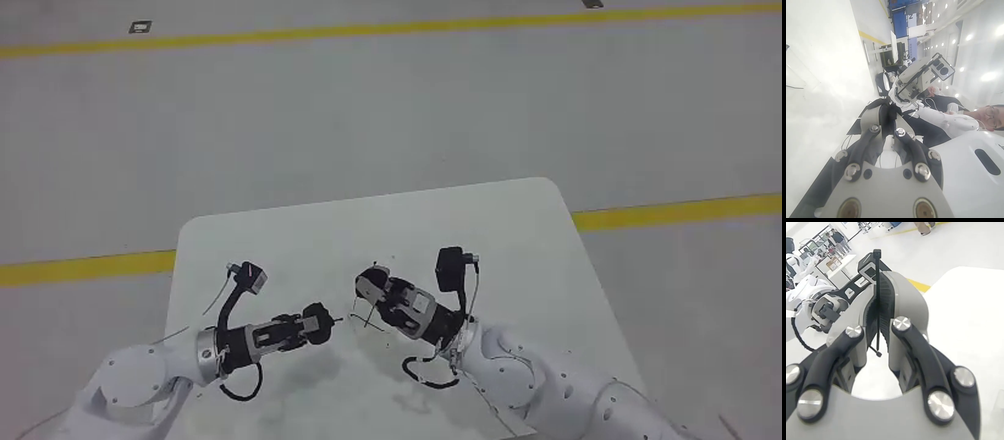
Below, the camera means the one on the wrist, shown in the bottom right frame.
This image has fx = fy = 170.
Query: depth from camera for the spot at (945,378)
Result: Its depth is about 7.7 centimetres.
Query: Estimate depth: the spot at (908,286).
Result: Maybe 10.9 centimetres.
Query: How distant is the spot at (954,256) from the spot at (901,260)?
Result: roughly 109.5 centimetres
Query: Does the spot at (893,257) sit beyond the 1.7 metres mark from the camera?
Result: Yes
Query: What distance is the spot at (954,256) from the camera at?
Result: 199.8 centimetres.
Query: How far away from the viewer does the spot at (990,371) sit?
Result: About 37.9 centimetres.
